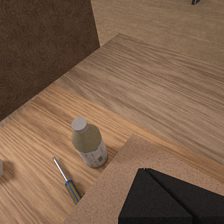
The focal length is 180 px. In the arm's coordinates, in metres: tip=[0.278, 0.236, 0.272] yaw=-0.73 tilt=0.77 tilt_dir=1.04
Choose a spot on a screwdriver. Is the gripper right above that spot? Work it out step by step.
Screwdriver: pixel (69, 184)
Going straight down, the gripper lands at: (142, 218)
Gap right in the image ~ -0.154 m
Gap up in the image ~ 0.075 m
Image right, in the arm's axes = (cos(yaw), sin(yaw)) = (cos(-0.73), sin(-0.73)) = (0.745, -0.667)
Image up, in the arm's axes = (-sin(yaw), cos(yaw)) = (0.667, 0.745)
Move = gap right * image right + gap up * image up = -0.154 * (0.745, -0.667) + 0.075 * (0.667, 0.745) = (-0.065, 0.159) m
New position = tip + move = (0.278, 0.236) + (-0.065, 0.159) = (0.213, 0.395) m
Distance to move = sqrt((-0.065)**2 + 0.159**2) = 0.172 m
Lined up (within 0.02 m)? 0.172 >= 0.02, so no
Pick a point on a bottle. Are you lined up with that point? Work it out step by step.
Bottle: pixel (89, 143)
Going straight down, the gripper lands at: (142, 218)
Gap right in the image ~ -0.085 m
Gap up in the image ~ 0.124 m
Image right, in the arm's axes = (cos(yaw), sin(yaw)) = (cos(-0.73), sin(-0.73)) = (0.745, -0.667)
Image up, in the arm's axes = (-sin(yaw), cos(yaw)) = (0.667, 0.745)
Move = gap right * image right + gap up * image up = -0.085 * (0.745, -0.667) + 0.124 * (0.667, 0.745) = (0.019, 0.149) m
New position = tip + move = (0.278, 0.236) + (0.019, 0.149) = (0.297, 0.385) m
Distance to move = sqrt(0.019**2 + 0.149**2) = 0.150 m
Lined up (within 0.02 m)? 0.150 >= 0.02, so no
